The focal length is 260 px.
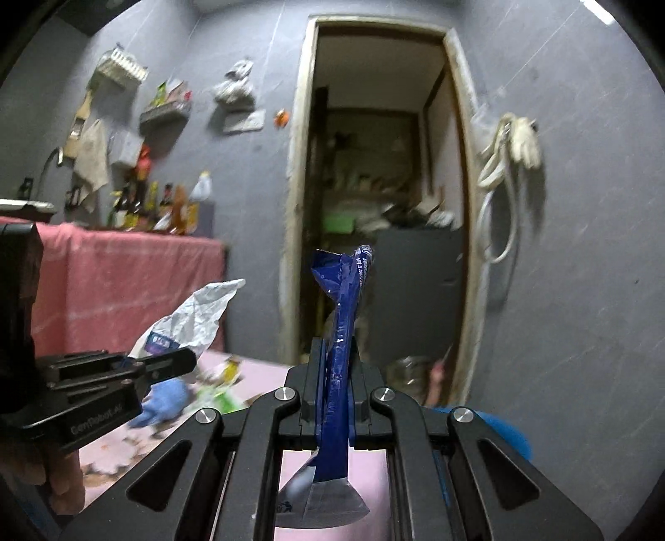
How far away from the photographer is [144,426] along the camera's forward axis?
219mm

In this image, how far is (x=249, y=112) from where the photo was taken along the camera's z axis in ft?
2.771

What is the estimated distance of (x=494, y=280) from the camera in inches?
32.95

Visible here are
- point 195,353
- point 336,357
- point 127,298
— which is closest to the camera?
point 336,357

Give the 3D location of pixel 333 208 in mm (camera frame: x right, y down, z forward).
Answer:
(27, -577, 2101)

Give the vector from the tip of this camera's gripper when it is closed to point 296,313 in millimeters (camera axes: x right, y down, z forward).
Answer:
(-128, 97, 818)

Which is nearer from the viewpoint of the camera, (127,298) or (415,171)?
(127,298)

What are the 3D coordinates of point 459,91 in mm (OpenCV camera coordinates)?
(585, -837, 815)

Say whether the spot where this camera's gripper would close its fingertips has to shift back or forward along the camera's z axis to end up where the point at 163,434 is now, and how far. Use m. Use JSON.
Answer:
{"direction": "forward", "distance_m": 0.091}

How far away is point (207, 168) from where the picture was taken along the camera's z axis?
2.895 ft

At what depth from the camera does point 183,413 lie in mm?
279

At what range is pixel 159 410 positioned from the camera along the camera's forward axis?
0.787 feet

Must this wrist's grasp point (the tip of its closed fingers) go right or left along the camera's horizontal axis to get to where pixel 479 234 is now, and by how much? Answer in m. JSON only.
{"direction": "right", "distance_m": 0.485}

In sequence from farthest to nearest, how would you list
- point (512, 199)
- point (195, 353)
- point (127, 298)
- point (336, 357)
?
point (512, 199) → point (127, 298) → point (195, 353) → point (336, 357)

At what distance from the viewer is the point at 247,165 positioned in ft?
2.866

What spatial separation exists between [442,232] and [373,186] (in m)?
1.068

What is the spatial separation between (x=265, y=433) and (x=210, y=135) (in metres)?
1.140

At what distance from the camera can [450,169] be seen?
146.0 cm

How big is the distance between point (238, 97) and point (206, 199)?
44.9cm

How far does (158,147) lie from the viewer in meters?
0.888

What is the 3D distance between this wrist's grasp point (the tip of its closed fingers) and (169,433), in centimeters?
27.2

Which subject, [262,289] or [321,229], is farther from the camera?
[321,229]

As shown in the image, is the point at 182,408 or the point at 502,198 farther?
the point at 502,198

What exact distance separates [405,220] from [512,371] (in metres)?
0.929

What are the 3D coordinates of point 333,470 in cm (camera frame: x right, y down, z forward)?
(0.1, 6.8, 7.1)

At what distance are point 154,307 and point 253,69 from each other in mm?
1068

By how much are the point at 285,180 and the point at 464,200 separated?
729 millimetres
